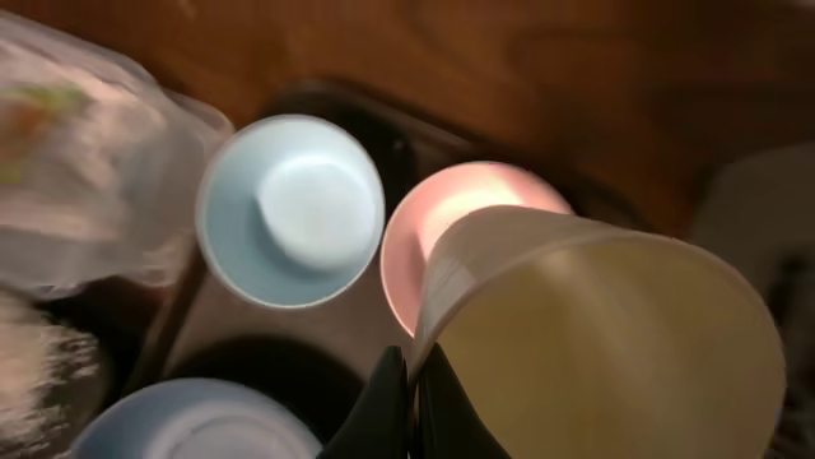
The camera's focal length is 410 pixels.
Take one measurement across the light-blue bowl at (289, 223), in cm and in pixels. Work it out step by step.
True span ≈ 12.2 cm
Edge pixels: (290, 115), (290, 306)
Apparent span = 306 - 115 = 191 px
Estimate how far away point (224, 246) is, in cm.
27.3
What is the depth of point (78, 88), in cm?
28.9
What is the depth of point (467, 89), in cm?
30.5
